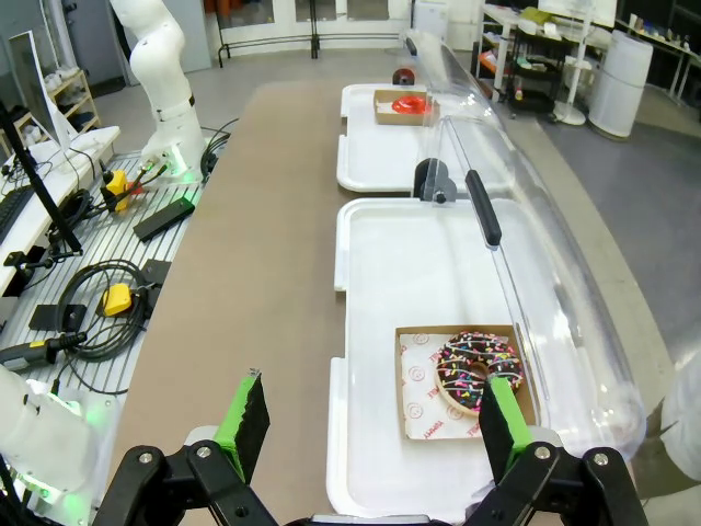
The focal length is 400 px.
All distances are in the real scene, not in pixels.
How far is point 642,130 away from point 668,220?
1472 millimetres

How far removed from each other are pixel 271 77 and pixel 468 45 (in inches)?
89.47

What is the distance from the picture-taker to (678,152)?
2.587 meters

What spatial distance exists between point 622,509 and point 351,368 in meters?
0.377

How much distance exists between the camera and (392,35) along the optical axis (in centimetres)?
384.3

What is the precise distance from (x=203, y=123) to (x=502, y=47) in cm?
242.3

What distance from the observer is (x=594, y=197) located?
2035 millimetres

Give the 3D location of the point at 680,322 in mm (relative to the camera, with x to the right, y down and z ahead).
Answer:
(1570, 240, 1410)

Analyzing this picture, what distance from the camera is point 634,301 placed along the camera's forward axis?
1503 mm

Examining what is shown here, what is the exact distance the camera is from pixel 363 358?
443 mm

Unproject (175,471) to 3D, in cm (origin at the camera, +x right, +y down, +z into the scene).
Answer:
(-4.6, 5.2, 8.7)

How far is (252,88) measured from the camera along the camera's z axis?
3129 millimetres

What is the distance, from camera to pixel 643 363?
129.4cm

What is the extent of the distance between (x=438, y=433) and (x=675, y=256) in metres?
2.196

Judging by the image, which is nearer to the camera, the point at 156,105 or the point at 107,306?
the point at 107,306

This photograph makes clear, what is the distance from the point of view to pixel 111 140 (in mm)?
1062

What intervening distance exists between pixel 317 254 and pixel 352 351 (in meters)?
0.172

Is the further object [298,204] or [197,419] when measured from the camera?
[298,204]

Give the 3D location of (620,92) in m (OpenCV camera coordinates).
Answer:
(2.072, -1.385, 2.326)

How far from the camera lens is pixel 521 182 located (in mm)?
371

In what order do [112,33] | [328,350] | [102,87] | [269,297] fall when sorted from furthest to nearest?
[102,87]
[112,33]
[269,297]
[328,350]

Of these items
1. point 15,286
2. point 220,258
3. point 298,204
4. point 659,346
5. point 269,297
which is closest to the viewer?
point 269,297

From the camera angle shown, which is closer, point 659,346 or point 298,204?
point 298,204
